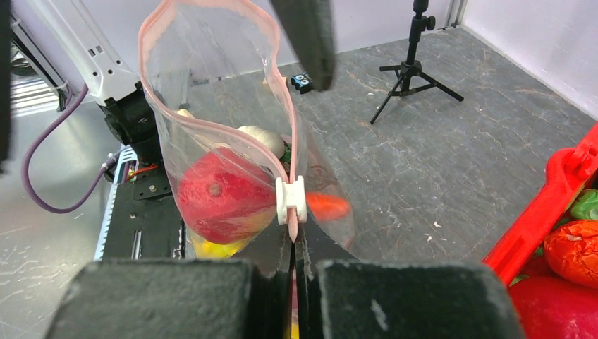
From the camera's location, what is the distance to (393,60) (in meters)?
0.701

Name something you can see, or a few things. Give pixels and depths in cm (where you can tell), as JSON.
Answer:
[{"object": "red round fruit", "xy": [222, 198], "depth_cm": 20.9}, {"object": "zipper", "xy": [206, 124]}]

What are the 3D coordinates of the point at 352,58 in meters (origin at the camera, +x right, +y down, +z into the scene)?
(0.131, -0.268, 0.726)

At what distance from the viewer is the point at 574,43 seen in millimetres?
549

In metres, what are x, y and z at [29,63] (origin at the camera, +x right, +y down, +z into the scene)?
(-0.584, -0.234, 0.660)

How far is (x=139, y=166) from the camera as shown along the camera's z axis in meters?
0.540

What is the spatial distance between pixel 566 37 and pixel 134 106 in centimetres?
76.6

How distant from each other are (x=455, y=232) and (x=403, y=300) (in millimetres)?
433

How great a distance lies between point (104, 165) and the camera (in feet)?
1.820

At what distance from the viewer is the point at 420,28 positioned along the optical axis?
49.8cm

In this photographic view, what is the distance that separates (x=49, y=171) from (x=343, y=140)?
553mm

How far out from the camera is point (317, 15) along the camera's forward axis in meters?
0.087

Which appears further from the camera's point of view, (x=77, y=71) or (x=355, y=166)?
(x=77, y=71)

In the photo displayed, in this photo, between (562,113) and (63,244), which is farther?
(562,113)

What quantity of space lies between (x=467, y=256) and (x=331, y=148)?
0.864 feet

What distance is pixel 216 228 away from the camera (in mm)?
216

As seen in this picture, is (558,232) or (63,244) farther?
(63,244)

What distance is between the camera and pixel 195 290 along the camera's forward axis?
3.2 cm
